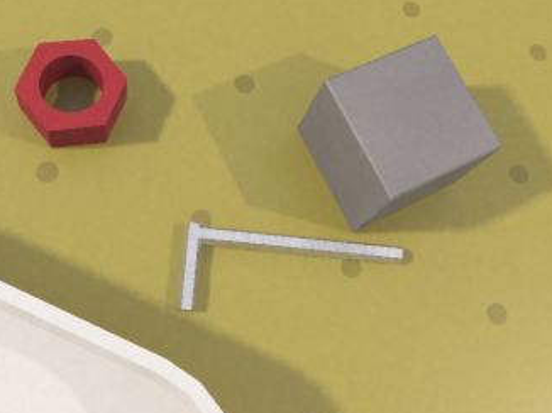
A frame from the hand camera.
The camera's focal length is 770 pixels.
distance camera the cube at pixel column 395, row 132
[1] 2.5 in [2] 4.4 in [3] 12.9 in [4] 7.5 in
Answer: [4]
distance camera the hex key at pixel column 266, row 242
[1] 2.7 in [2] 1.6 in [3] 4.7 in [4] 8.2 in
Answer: [4]
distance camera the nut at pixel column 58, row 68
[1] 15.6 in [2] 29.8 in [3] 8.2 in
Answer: [3]
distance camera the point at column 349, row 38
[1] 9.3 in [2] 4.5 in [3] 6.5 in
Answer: [1]
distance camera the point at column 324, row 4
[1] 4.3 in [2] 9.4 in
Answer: [2]
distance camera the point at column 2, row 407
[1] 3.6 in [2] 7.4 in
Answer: [2]
